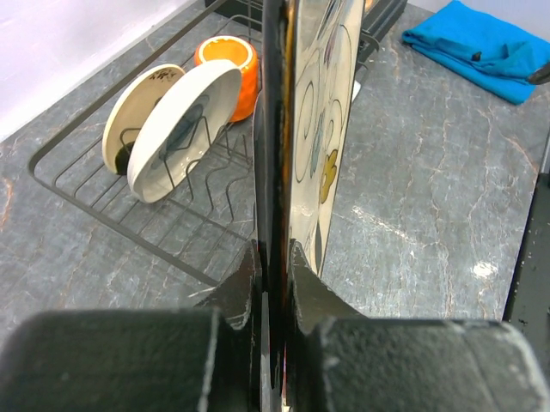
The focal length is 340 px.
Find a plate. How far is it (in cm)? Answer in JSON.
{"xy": [173, 154], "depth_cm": 40.0}
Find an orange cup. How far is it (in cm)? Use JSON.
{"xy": [229, 47], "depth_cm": 45.1}
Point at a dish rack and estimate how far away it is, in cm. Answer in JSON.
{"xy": [199, 227], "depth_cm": 43.4}
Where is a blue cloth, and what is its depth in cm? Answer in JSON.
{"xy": [459, 32], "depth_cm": 62.6}
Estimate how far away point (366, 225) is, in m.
0.454
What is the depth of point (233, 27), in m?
0.648
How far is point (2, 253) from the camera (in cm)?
40.4
